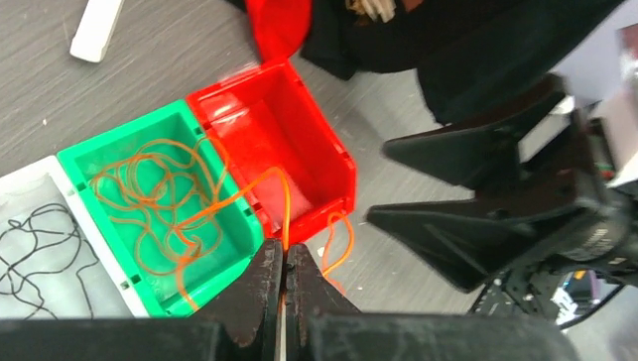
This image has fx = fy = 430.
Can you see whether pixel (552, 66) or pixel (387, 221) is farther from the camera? pixel (552, 66)
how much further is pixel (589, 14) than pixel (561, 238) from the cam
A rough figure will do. roughly 10 cm
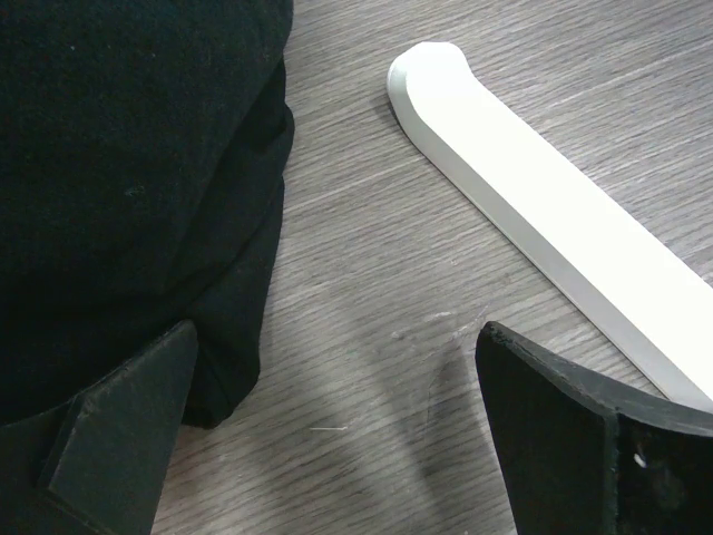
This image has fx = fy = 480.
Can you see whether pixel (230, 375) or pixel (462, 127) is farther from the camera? pixel (462, 127)
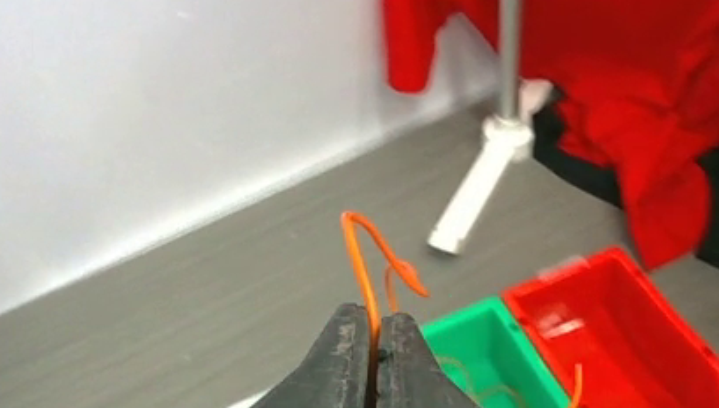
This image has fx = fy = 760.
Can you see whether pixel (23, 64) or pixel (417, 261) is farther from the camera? pixel (417, 261)
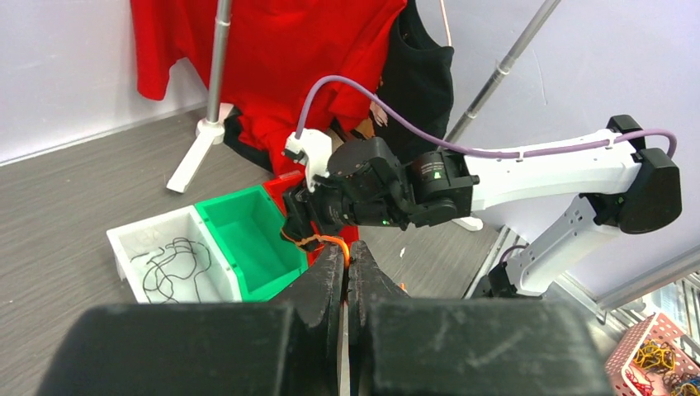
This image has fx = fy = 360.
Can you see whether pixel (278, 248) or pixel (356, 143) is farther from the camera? pixel (278, 248)
